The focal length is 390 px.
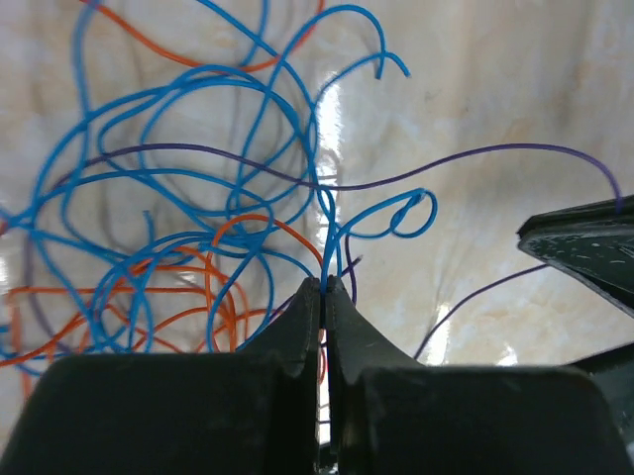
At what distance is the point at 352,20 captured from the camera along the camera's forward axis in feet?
0.493

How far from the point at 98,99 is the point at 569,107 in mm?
225

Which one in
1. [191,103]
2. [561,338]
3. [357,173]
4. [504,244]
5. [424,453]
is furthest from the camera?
[561,338]

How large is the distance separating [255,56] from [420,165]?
0.090m

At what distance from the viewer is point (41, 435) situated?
0.099ft

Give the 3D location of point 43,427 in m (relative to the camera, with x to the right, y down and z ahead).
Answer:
(-0.022, 0.015, 0.030)

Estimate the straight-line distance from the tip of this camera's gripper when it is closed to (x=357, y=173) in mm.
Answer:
57

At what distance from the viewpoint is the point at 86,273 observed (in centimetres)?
14.7

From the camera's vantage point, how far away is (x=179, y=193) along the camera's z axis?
0.150m

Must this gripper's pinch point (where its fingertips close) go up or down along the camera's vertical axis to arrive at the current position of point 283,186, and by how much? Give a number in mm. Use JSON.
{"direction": "up", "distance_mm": 41}

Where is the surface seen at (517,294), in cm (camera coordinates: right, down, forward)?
(12.6, 3.6, 24.8)

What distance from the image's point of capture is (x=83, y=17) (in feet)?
0.394

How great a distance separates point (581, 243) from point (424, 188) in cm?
7.1

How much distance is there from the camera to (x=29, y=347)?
0.149m

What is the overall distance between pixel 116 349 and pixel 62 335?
0.067 feet

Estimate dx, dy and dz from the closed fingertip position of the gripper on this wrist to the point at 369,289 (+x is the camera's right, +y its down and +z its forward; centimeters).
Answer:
(2.4, 0.8, 5.2)

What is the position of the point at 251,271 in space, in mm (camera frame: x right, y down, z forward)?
(-32, 15, 173)

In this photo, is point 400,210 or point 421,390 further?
point 400,210

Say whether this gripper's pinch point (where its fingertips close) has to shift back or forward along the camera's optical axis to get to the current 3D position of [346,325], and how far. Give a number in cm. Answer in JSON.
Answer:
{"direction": "back", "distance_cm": 5.3}

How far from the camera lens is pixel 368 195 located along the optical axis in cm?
18.1

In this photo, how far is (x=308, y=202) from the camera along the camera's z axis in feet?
0.561

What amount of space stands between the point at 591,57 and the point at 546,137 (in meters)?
0.045

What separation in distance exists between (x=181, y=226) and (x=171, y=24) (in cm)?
7.2

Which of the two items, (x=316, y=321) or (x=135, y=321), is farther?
(x=135, y=321)

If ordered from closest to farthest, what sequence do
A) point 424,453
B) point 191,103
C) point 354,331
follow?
point 424,453 < point 354,331 < point 191,103

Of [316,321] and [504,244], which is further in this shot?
[504,244]

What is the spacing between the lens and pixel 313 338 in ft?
0.289
